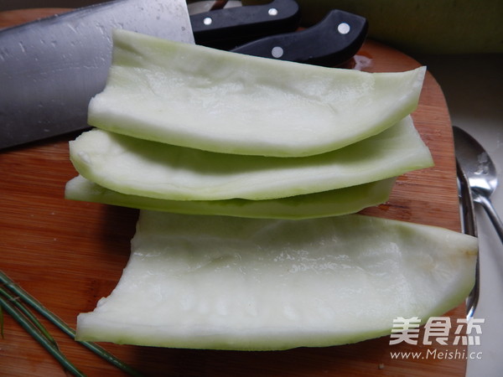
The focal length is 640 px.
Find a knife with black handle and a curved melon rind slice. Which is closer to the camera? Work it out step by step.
Knife with black handle: at (315, 41), depth ≈ 46.9 cm
Curved melon rind slice: at (277, 281), depth ≈ 37.9 cm
Depths: 37.9 < 46.9
Answer: curved melon rind slice
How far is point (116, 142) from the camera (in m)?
0.39
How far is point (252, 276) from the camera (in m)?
0.38
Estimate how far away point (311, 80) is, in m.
0.40
